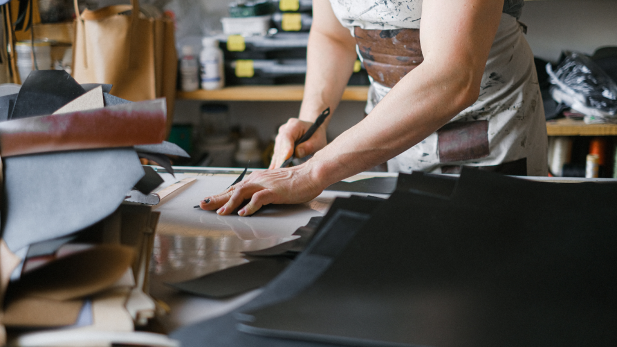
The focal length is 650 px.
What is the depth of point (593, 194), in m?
0.890
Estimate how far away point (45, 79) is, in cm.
105.4
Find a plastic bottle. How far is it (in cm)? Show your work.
Location: (211, 65)
Edges: (209, 37), (212, 89)
Apparent size = √((212 - 209)² + (89 - 37)²) = 52 px
Real size ≈ 19.9 cm
Distance from the camera = focal length × real size / apparent size = 650 × 19.9 / 52 = 248.7 cm
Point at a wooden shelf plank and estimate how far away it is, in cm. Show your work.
Location: (264, 94)
Edges: (176, 96), (366, 92)
Apparent size = √((366 - 176)² + (96 - 92)²) = 190 px
Real size ≈ 73.3 cm
Distance from the camera = focal length × real size / apparent size = 650 × 73.3 / 190 = 250.8 cm
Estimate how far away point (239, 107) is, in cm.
300.9
